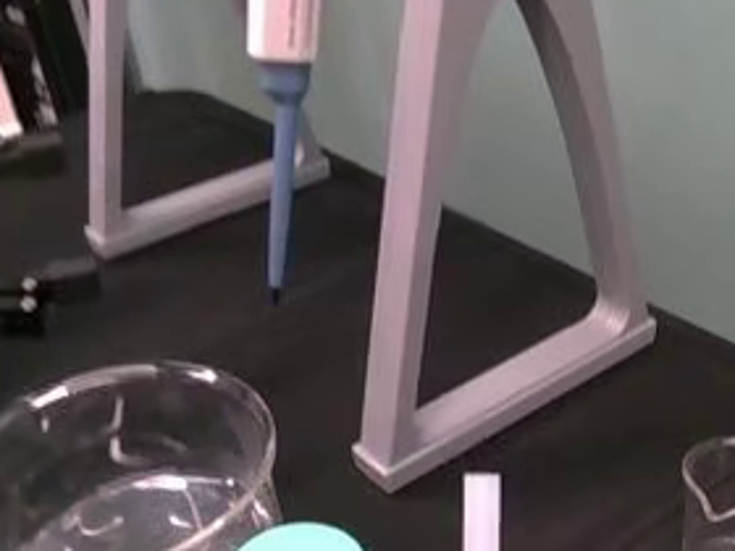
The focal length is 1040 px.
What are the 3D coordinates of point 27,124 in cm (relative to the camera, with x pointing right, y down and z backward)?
(-58.5, -25.7, -184.0)

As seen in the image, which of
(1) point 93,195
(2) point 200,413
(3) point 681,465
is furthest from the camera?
(1) point 93,195

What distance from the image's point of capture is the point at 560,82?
0.420 meters

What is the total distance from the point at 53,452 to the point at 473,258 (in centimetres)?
32.1

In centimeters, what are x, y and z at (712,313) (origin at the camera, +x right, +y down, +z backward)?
(29.6, 3.3, -87.5)

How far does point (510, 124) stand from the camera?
38.98 inches

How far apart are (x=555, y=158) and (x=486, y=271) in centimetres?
40.2

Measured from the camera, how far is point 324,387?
503mm

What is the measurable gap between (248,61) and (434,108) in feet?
3.538

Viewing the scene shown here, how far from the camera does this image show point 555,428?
0.458 meters

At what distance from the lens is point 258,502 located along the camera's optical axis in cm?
27.1

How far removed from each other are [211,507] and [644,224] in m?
0.664

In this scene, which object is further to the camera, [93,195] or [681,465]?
[93,195]

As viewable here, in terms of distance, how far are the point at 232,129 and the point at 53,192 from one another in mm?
141

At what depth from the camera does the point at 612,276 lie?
1.584ft

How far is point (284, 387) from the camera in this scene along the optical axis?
507 mm

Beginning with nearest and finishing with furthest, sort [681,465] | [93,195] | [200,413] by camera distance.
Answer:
[200,413], [681,465], [93,195]

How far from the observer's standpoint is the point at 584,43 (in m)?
0.405

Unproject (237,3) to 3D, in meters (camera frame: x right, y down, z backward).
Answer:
(-0.077, -0.162, -0.642)

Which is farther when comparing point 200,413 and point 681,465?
point 681,465

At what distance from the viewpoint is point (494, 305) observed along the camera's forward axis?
55.0 cm

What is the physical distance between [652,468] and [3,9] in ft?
5.126
